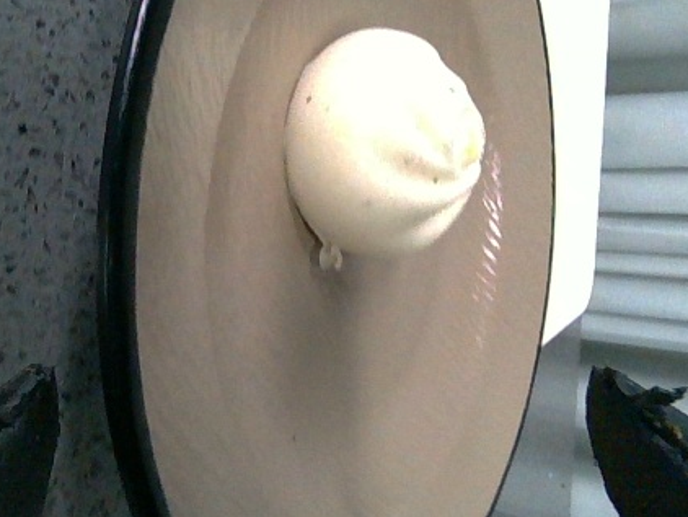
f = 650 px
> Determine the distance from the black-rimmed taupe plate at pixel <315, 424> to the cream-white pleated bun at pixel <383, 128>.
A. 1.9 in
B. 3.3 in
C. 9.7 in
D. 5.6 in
B
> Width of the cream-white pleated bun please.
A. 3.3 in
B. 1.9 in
B
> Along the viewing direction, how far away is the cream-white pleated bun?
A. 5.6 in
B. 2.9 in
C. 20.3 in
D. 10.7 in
A
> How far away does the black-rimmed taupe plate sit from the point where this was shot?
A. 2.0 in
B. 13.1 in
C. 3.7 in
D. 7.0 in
D
